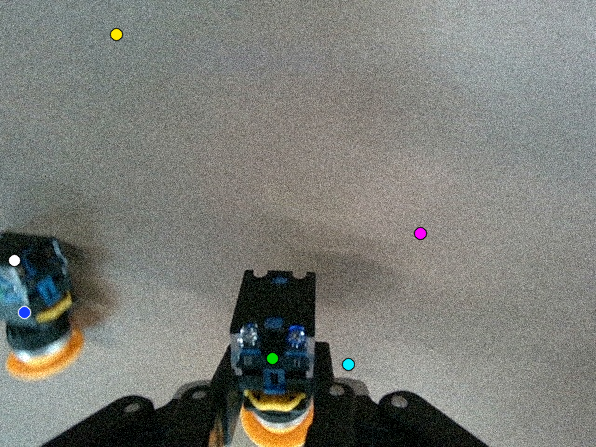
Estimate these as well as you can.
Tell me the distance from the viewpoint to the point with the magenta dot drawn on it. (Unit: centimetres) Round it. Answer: ~16 cm.
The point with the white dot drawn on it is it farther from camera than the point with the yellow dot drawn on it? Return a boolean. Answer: True
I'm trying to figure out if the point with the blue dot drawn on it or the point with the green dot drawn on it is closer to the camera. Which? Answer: The point with the green dot drawn on it.
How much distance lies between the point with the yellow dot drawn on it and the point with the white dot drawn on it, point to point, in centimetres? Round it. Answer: ~12 cm.
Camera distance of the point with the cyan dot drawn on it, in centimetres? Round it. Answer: ~21 cm.
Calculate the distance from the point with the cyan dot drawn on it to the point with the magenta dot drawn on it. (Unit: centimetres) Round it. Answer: ~10 cm.
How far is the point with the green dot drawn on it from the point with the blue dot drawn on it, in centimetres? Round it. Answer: ~15 cm.
